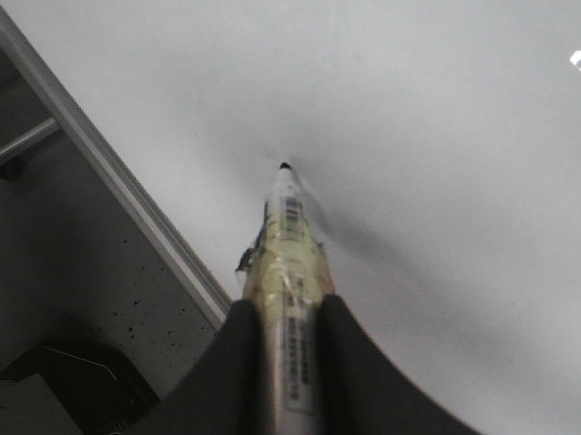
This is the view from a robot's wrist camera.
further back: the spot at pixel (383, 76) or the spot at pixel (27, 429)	spot at pixel (27, 429)
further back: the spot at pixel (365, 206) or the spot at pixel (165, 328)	spot at pixel (165, 328)
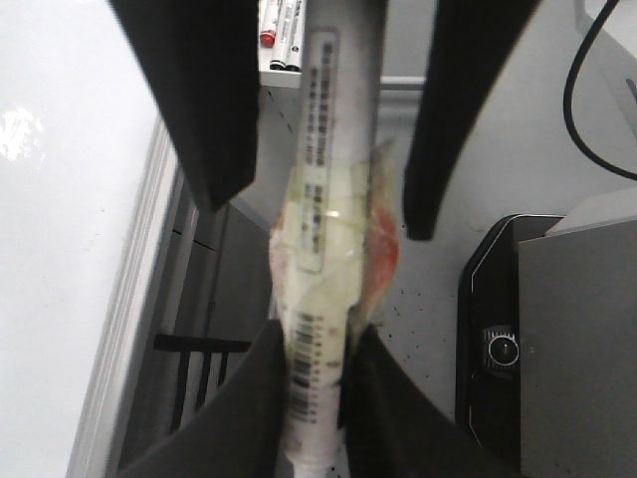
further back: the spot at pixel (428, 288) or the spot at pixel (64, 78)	spot at pixel (428, 288)
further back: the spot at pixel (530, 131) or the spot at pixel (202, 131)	spot at pixel (530, 131)
